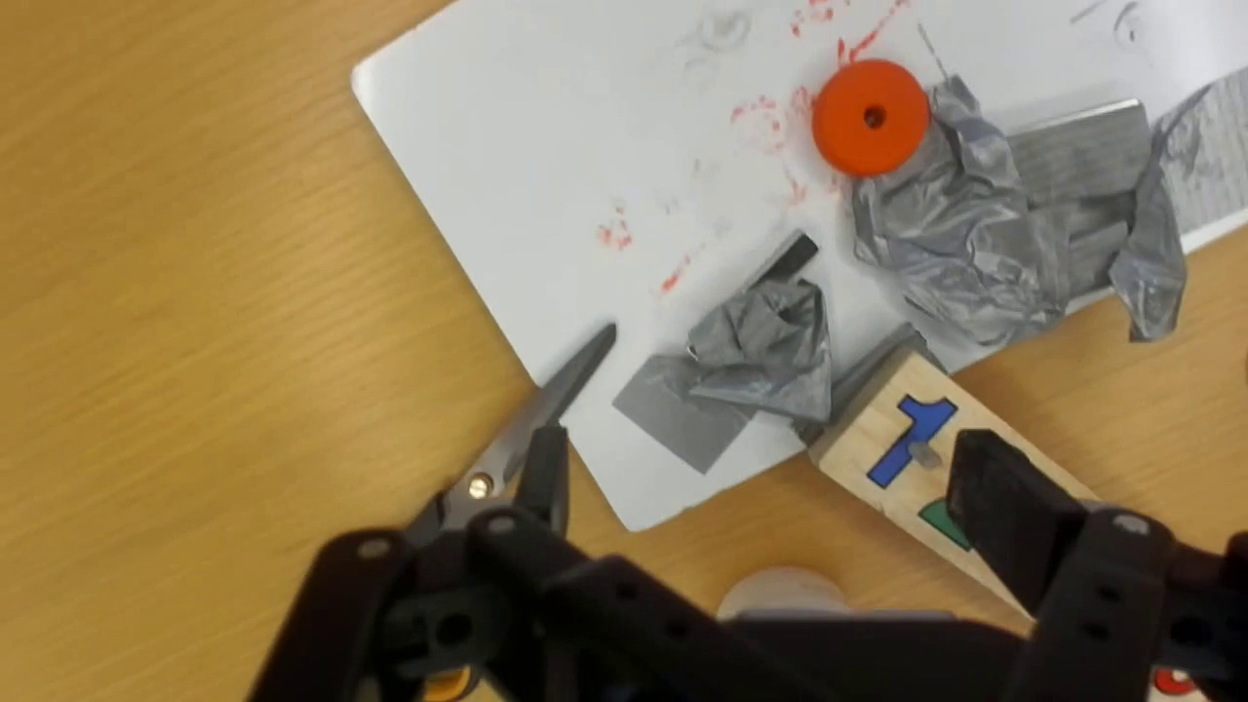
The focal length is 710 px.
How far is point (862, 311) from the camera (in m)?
0.268
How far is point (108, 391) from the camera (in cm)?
28.2
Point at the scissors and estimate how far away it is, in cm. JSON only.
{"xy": [543, 493], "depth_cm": 12.7}
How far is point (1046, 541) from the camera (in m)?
0.125
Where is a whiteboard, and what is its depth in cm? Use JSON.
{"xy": [591, 123], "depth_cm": 25.2}
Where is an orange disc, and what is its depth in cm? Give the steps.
Location: (873, 113)
Edges: (830, 79), (909, 157)
Apparent span = √((909 - 830)² + (157 - 79)²) = 111 px
Real span ≈ 3.7 cm
Distance from the camera = focal length · real span / apparent span = 710 · 3.7 / 111 = 23.7 cm
